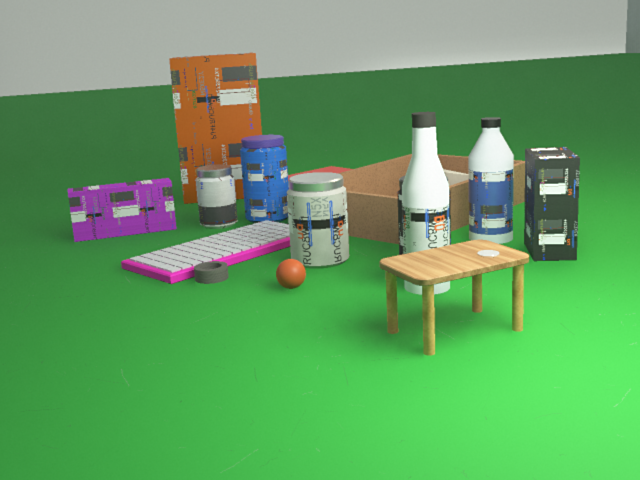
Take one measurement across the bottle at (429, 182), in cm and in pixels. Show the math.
Real size ~ 5.5 cm
Opposite edges: (403, 183), (447, 182)
Size in the image = sqrt((447 - 403)**2 + (183 - 182)**2) = 44 px
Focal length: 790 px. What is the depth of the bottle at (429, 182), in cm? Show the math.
Distance = focal length * real size / size in the image = 790 * 5.5 / 44 = 98.8 cm
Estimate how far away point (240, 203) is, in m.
1.635
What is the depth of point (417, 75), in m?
5.120
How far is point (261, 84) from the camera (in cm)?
511.6
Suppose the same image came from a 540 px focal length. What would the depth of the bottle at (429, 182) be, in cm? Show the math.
Distance = focal length * real size / size in the image = 540 * 5.5 / 44 = 67.5 cm
